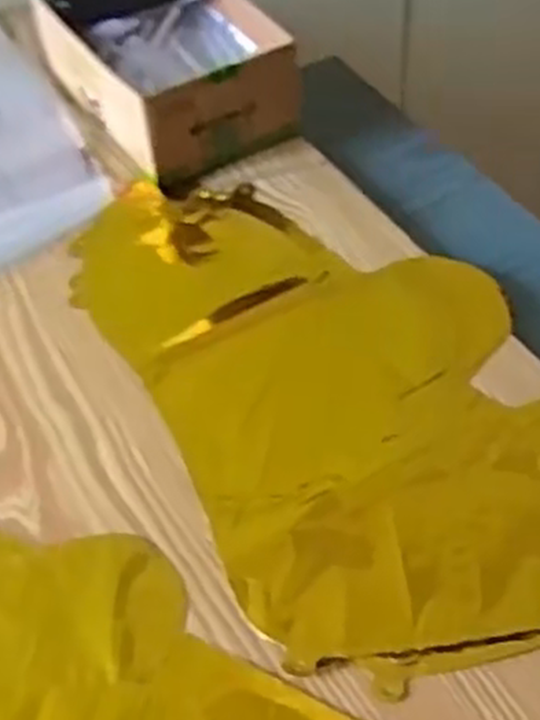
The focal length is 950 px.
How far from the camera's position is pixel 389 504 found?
495 millimetres

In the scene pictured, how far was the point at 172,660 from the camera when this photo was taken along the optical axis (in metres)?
0.448

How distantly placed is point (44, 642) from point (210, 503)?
109 millimetres

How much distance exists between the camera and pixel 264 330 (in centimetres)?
60.0

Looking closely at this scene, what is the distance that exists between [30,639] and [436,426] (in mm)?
241

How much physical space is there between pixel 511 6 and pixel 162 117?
1.176 meters

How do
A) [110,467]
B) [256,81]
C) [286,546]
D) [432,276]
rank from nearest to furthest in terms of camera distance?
[286,546], [110,467], [432,276], [256,81]

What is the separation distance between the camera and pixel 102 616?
0.467 meters

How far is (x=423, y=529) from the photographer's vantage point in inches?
19.01

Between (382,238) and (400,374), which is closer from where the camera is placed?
(400,374)

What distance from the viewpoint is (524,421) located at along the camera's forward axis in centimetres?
52.3

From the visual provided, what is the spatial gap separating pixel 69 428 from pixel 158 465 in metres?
0.064

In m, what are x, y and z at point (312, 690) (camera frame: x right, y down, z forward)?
(0.019, 0.154, 0.426)

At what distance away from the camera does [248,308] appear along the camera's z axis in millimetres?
618

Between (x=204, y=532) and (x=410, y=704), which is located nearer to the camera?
(x=410, y=704)

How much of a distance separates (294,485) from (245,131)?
304mm

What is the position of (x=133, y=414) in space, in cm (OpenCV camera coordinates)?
(-7.8, 3.3, 56.2)

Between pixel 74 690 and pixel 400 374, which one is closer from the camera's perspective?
pixel 74 690

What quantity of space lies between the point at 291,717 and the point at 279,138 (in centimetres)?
45.0

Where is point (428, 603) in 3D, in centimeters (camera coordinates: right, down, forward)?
(7.8, 12.1, 45.5)

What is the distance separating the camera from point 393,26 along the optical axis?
3.613 feet

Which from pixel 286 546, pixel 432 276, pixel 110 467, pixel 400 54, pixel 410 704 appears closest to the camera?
pixel 410 704

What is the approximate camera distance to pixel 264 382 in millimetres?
567
